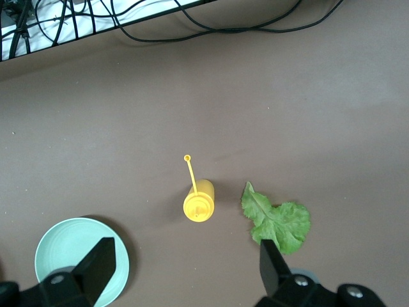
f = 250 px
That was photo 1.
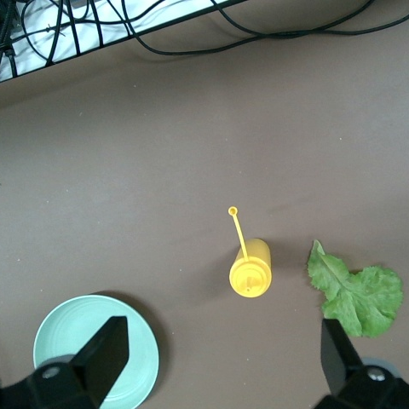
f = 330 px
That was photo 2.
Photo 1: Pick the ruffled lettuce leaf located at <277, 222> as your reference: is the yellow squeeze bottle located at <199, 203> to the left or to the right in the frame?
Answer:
Left
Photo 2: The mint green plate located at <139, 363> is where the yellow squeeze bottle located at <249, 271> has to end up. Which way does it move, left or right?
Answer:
Left
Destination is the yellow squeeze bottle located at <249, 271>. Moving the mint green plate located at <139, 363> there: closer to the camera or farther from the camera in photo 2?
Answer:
Closer
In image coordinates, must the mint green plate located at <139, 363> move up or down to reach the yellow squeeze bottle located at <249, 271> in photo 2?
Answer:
Up
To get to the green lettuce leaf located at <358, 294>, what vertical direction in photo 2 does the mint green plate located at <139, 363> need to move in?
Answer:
Up
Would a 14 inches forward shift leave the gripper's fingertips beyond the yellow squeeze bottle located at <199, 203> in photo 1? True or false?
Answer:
True
